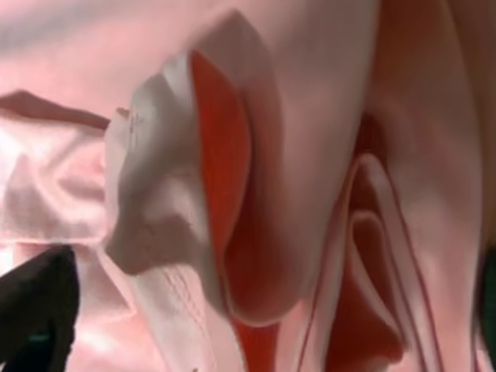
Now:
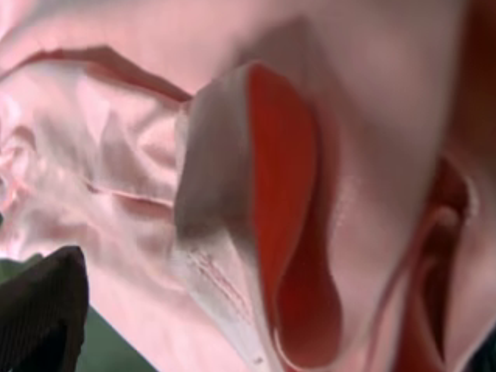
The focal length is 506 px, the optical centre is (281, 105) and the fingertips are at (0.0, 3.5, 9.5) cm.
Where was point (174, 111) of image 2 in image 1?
[98, 136]
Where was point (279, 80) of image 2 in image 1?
[214, 68]
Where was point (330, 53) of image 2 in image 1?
[264, 36]
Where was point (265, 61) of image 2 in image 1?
[201, 50]
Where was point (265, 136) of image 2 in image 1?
[206, 106]
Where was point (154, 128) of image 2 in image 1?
[74, 157]
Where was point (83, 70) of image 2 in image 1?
out of view
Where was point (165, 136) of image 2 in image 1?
[85, 165]
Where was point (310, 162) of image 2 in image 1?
[246, 142]
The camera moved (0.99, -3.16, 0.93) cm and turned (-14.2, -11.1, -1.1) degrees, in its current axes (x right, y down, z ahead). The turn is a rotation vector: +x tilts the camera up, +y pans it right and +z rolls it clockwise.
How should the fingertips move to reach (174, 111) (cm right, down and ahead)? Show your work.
Same point in image 1: (98, 136)
Lens distortion: small
Without the rotation = (98, 136) rotated by (14.2, 11.1, 1.1) degrees = (202, 8)
Disparity in y = 8 - 111 = -103 px
Pixels from centre = 8 - 105 = -97 px
Depth = (focal length · move down - pixels from centre · move ahead) / disparity = (506 · (-3.16) - (-97) · 0.93) / (-103) = (-1598.96 - (-90.21)) / (-103) = -1508.75 / (-103) = 14.6 cm
Right of the camera = (x - centre x) · depth / focal length = (174 - 281) · 14.6 / 506 = -3.1 cm
Down from the camera = (y - centre y) · depth / focal length = (111 - 105) · 14.6 / 506 = 0.2 cm
Offset = (right, down, depth) - fingertips = (-3.1, 0.2, 14.6) - (0.0, 3.5, 9.5) = (-3.1, -3.3, 5.1) cm
Between the fingers? no
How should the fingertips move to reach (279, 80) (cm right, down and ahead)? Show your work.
Same point in image 1: (214, 68)
Lens distortion: small
Without the rotation = (214, 68) rotated by (14.2, 11.1, 1.1) degrees = (314, -63)
Disparity in y = -63 - 80 = -143 px
Pixels from centre = -63 - 105 = -168 px
Depth = (focal length · move down - pixels from centre · move ahead) / disparity = (506 · (-3.16) - (-168) · 0.93) / (-143) = (-1598.96 - (-156.24)) / (-143) = -1442.72 / (-143) = 10.1 cm
Right of the camera = (x - centre x) · depth / focal length = (279 - 281) · 10.1 / 506 = 0.0 cm
Down from the camera = (y - centre y) · depth / focal length = (80 - 105) · 10.1 / 506 = -0.5 cm
Offset = (right, down, depth) - fingertips = (0.0, -0.5, 10.1) - (0.0, 3.5, 9.5) = (0.0, -4.0, 0.6) cm
Between the fingers? no
